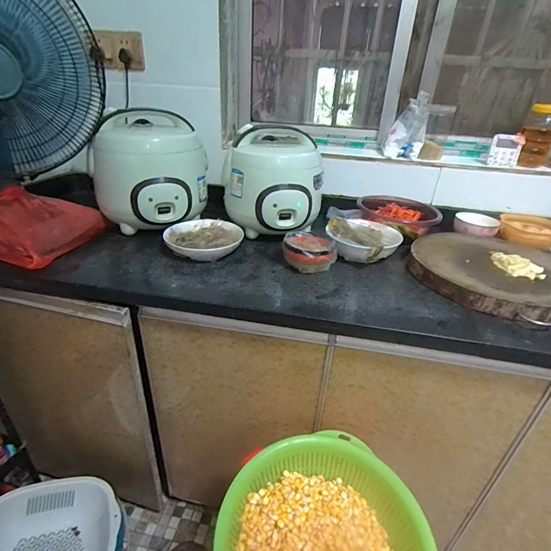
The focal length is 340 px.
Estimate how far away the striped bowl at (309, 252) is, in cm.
75.6
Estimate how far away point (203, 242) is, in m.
0.800
